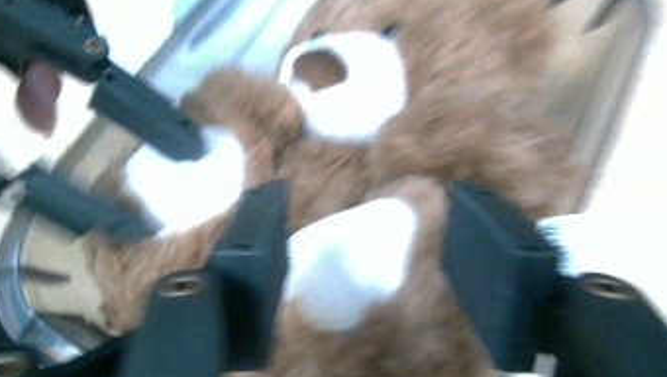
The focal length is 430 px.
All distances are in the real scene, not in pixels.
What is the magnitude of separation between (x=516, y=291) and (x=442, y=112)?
74 mm

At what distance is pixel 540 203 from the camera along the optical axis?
107 mm

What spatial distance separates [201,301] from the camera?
0.06 metres

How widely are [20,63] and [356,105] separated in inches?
4.77

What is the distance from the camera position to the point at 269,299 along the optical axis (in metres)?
0.08

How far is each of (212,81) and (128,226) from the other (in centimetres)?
7.6

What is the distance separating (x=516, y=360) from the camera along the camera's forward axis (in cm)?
7.5

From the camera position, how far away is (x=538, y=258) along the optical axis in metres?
0.07

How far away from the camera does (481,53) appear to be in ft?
0.59

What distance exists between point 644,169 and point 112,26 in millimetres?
415

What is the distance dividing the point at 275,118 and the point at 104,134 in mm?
67

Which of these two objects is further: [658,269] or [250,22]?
[250,22]

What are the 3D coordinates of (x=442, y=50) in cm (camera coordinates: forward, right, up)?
(17.6, 4.4, 5.7)

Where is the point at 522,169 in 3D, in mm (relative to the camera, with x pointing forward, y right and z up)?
(114, 50, 5)

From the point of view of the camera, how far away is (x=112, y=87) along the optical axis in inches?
5.36

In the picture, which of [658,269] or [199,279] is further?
[658,269]

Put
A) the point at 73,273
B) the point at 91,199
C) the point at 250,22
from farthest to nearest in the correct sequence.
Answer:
1. the point at 250,22
2. the point at 73,273
3. the point at 91,199

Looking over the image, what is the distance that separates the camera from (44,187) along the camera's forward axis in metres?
0.12

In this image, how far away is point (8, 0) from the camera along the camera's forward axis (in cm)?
12.5

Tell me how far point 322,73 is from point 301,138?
0.03 meters

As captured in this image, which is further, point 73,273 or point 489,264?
point 73,273

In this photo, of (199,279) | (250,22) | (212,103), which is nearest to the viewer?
(199,279)

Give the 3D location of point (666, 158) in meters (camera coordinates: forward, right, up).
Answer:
(0.272, 0.210, 0.019)
